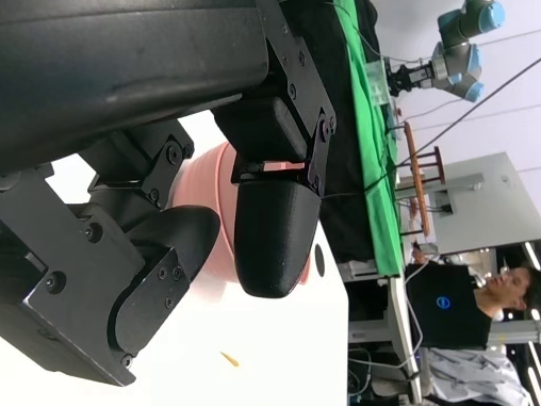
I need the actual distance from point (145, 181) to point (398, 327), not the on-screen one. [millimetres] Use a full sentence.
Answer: From point (145, 181) to point (398, 327) it is 1479 millimetres.
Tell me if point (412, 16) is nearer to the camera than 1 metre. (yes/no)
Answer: No
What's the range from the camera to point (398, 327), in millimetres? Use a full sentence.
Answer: The camera sees point (398, 327) at a depth of 1459 millimetres.
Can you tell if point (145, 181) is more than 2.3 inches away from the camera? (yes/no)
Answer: Yes
